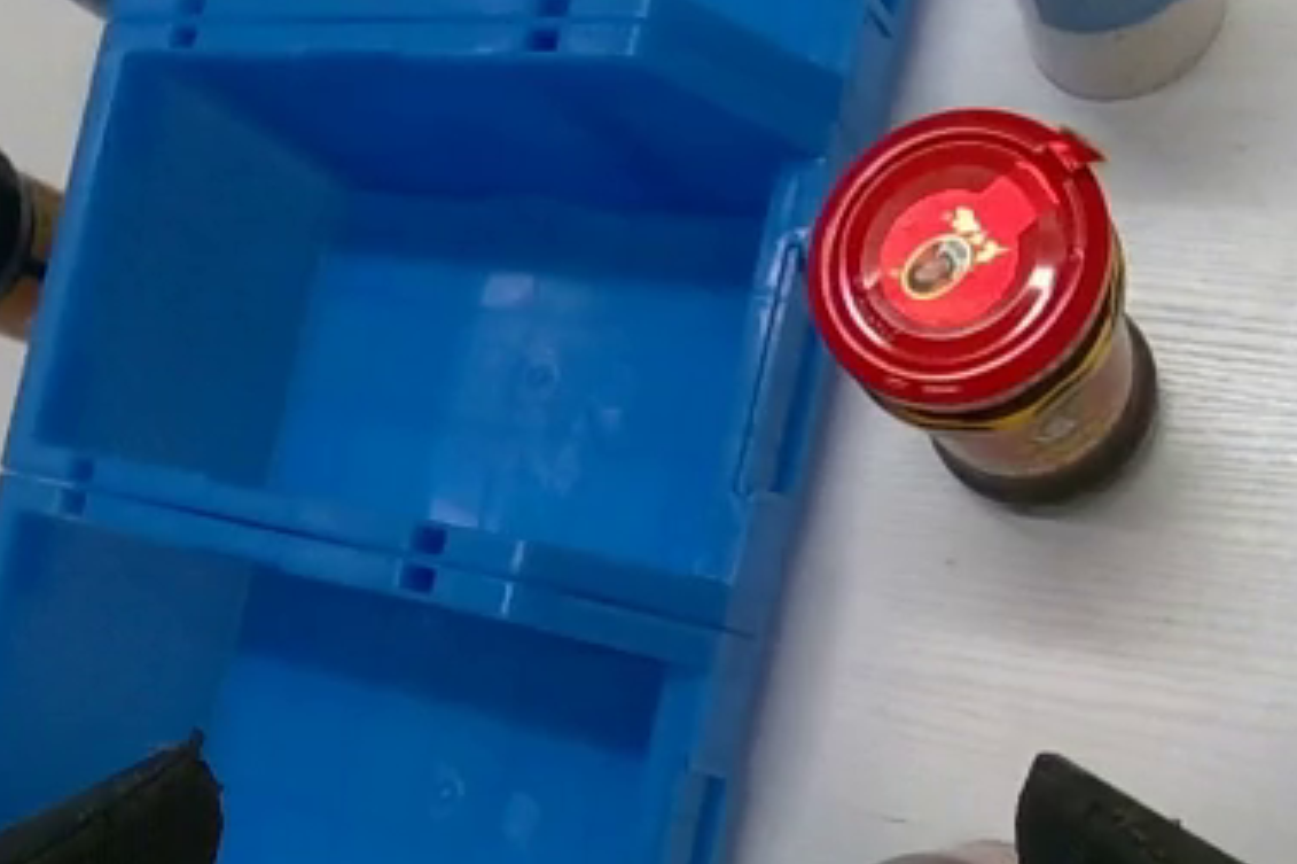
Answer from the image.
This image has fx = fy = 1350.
### Do you know how wide the red-lidded jar near (965, 277) is?
6.2 cm

### Camera distance of the red-lidded jar near (965, 277)?
28.6 cm

